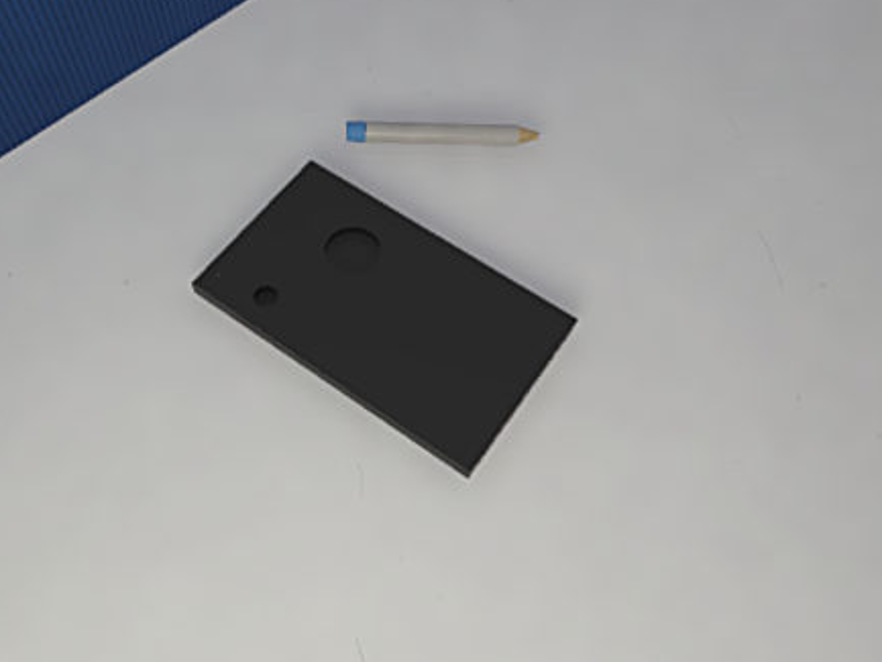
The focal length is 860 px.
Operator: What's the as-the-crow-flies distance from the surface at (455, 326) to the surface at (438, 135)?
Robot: 10.7 cm.
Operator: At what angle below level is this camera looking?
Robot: 62°.
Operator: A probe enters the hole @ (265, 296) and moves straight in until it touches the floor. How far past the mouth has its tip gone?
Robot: 0.5 cm.
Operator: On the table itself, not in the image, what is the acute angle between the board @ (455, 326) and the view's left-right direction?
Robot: 34°.
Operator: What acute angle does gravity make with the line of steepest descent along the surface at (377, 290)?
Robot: 90°.
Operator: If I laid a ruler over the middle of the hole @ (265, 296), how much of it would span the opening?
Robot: 1.1 cm.
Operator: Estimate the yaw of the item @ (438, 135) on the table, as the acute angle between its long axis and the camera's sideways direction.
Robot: 1°.
